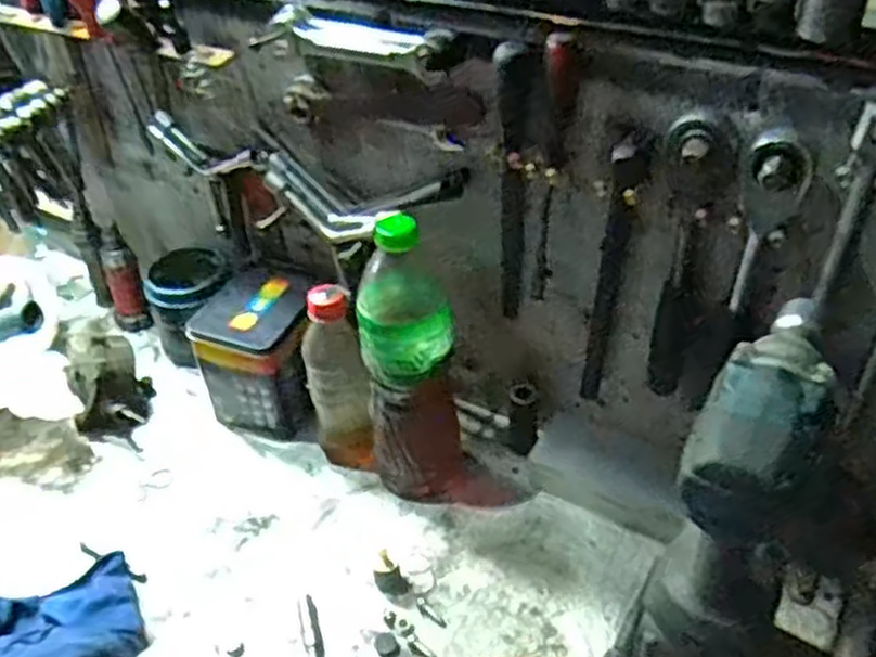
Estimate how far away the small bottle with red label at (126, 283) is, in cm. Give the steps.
Edges: (110, 223), (137, 331)
Real size across the line of sight ≈ 12.7 cm
Size in pixels = √((137 - 110)² + (331 - 223)²) = 111 px
Focal length ≈ 870 px
Distance from the camera = focal length × real size / size in pixels = 870 × 12.7 / 111 = 99.5 cm
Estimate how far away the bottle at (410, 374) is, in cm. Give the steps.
Edges: (389, 211), (431, 501)
Real size across the line of sight ≈ 24.5 cm
Size in pixels = √((431 - 389)² + (501 - 211)²) = 293 px
Distance from the camera = focal length × real size / size in pixels = 870 × 24.5 / 293 = 72.7 cm
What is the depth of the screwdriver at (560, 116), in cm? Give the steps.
Edges: (555, 31), (543, 299)
Real size across the line of sight ≈ 19.5 cm
Size in pixels = √((555 - 543)² + (299 - 31)²) = 268 px
Distance from the camera = focal length × real size / size in pixels = 870 × 19.5 / 268 = 63.3 cm
